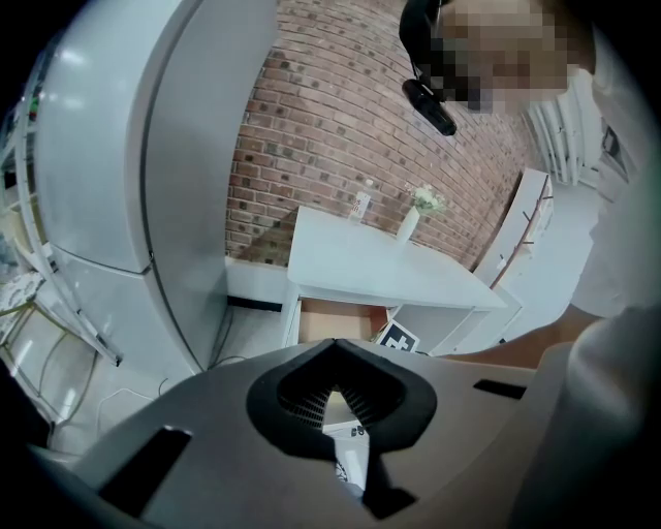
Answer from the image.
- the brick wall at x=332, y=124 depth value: 573 millimetres.
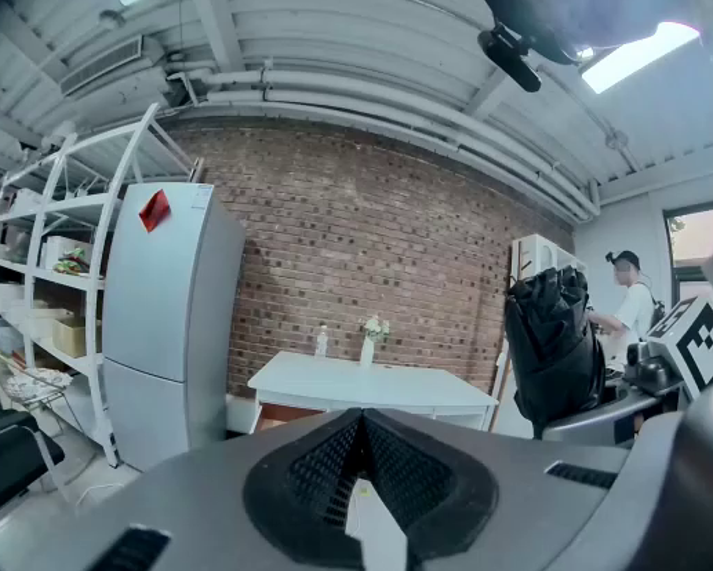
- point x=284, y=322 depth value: 1329 millimetres.
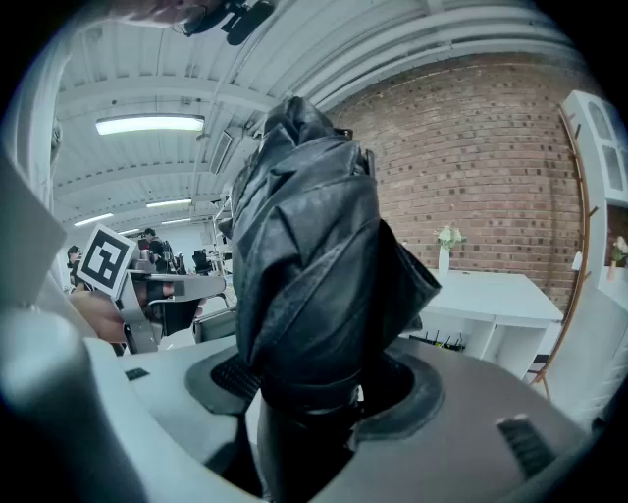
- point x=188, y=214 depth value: 3792 millimetres.
